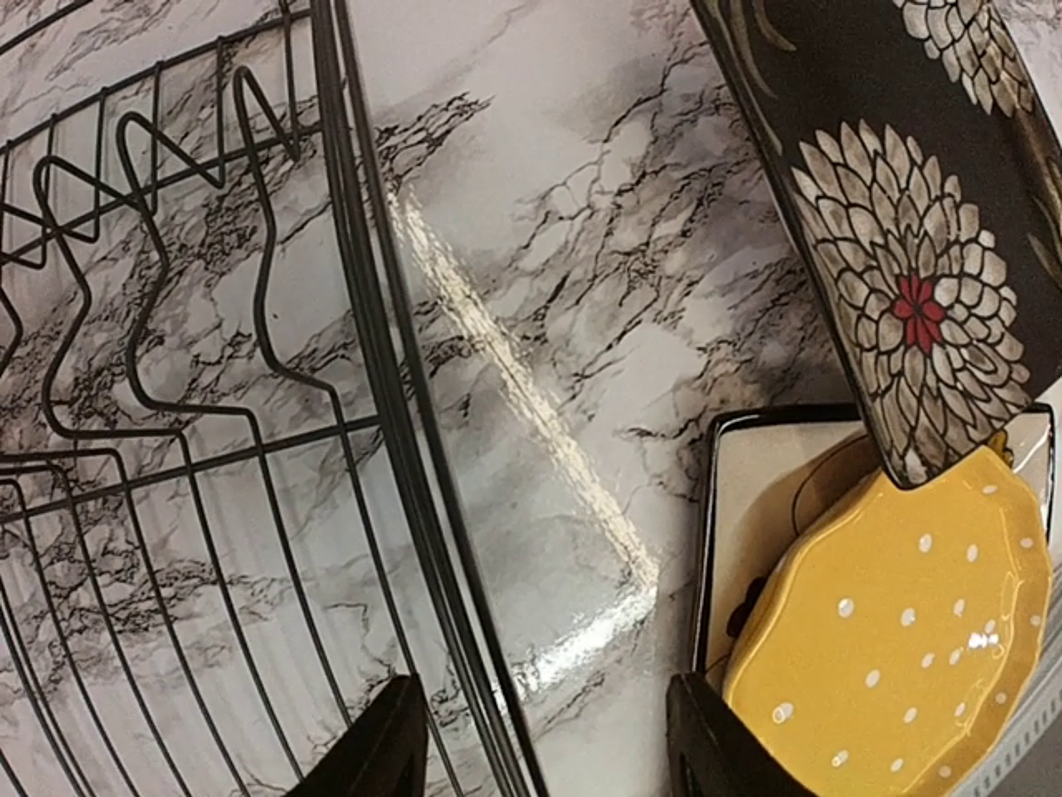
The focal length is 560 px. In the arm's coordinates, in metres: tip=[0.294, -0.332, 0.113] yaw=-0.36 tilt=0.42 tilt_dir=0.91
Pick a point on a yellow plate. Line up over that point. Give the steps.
Yellow plate: at (886, 655)
Where the gripper would land: (510, 553)
Gap right in the image ≈ 0.153 m
Gap up in the image ≈ -0.055 m
Image right, in the arm's axes = (cos(yaw), sin(yaw)) = (cos(-0.36), sin(-0.36)) = (0.936, -0.352)
Image up, in the arm's axes = (-sin(yaw), cos(yaw)) = (0.352, 0.936)
Move = gap right · image right + gap up · image up = 0.153 · (0.936, -0.352) + (-0.055) · (0.352, 0.936) = (0.124, -0.105) m
Goal = tip + move = (0.294, -0.332) + (0.124, -0.105) = (0.418, -0.437) m
Distance to move = √(0.124² + (-0.105)²) = 0.162 m
Lined up before the move (within 0.02 m)? 0.162 ≥ 0.02, so no
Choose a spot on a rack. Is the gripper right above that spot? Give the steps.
Rack: at (123, 540)
Where the gripper would land: (510, 553)
Gap right in the image ≈ -0.159 m
Gap up in the image ≈ 0.003 m
Image right, in the arm's axes = (cos(yaw), sin(yaw)) = (cos(-0.36), sin(-0.36)) = (0.936, -0.352)
Image up, in the arm's axes = (-sin(yaw), cos(yaw)) = (0.352, 0.936)
Move = gap right · image right + gap up · image up = -0.159 · (0.936, -0.352) + 0.003 · (0.352, 0.936) = (-0.148, 0.059) m
Goal = tip + move = (0.294, -0.332) + (-0.148, 0.059) = (0.146, -0.273) m
Distance to move = √((-0.148)² + 0.059²) = 0.159 m
Lined up (within 0.02 m)? 0.159 ≥ 0.02, so no
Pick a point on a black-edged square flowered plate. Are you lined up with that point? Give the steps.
Black-edged square flowered plate: at (905, 136)
Where the gripper would land: (510, 553)
Gap right in the image ≈ 0.150 m
Gap up in the image ≈ 0.154 m
Image right, in the arm's axes = (cos(yaw), sin(yaw)) = (cos(-0.36), sin(-0.36)) = (0.936, -0.352)
Image up, in the arm's axes = (-sin(yaw), cos(yaw)) = (0.352, 0.936)
Move = gap right · image right + gap up · image up = 0.150 · (0.936, -0.352) + 0.154 · (0.352, 0.936) = (0.195, 0.091) m
Goal = tip + move = (0.294, -0.332) + (0.195, 0.091) = (0.489, -0.241) m
Distance to move = √(0.195² + 0.091²) = 0.215 m
Lined up (within 0.02 m)? 0.215 ≥ 0.02, so no
